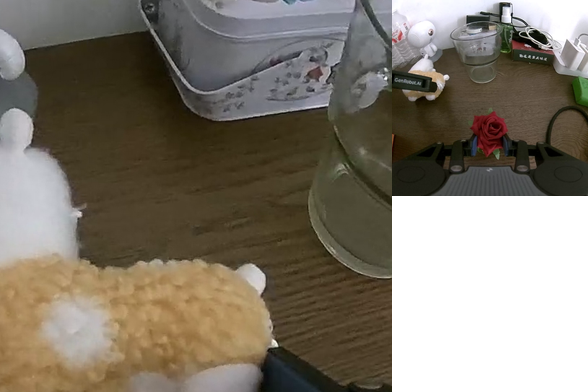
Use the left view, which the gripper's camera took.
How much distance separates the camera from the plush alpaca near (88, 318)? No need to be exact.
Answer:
138 mm.
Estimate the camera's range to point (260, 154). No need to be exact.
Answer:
252 mm.
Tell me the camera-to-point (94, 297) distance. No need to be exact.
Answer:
143 mm.
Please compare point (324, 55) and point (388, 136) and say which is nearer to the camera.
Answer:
Point (388, 136).
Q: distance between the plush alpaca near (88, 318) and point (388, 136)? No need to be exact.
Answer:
103 mm.
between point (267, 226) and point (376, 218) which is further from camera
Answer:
Point (267, 226).
